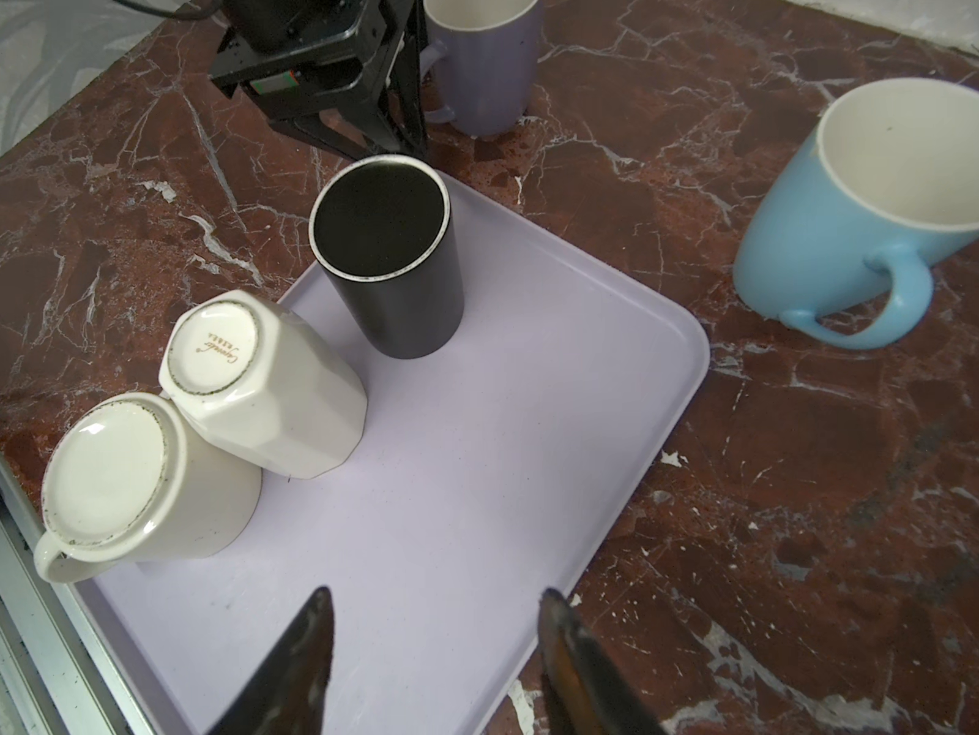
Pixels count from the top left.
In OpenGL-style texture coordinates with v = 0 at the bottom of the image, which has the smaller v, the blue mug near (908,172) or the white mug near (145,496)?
The white mug.
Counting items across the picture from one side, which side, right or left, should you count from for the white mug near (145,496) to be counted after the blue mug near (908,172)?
Right.
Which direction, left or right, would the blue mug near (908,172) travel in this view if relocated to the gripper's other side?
Left.
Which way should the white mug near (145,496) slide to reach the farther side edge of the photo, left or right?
Right.
